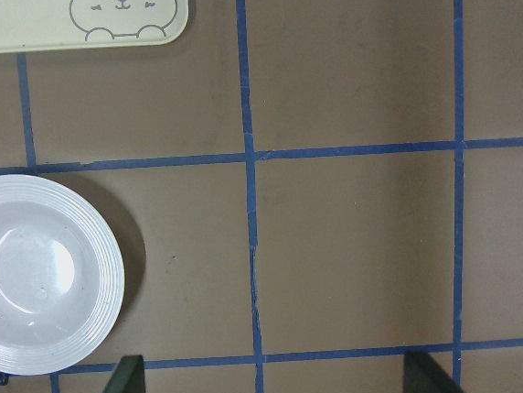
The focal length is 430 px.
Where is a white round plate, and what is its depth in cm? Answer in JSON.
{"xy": [35, 268], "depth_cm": 49.1}
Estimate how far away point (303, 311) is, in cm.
50.7
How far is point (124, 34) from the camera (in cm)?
46.3
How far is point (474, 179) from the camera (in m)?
0.492
